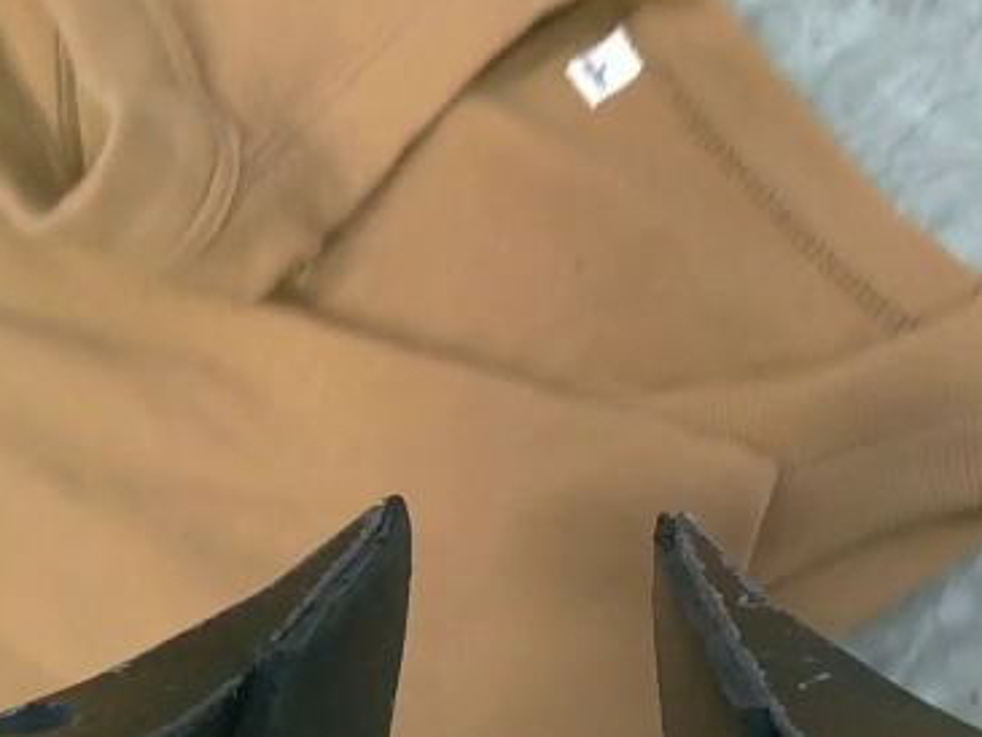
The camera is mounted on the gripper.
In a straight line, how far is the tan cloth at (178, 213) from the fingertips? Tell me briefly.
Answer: Distance from the fingertips to the tan cloth: 9.2 centimeters.
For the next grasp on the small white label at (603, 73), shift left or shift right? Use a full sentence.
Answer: To center on the small white label at (603, 73), the arm must translate right.
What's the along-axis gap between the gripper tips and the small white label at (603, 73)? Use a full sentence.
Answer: The fingertips would draw level with the small white label at (603, 73) after a forward move of 12.5 centimeters.
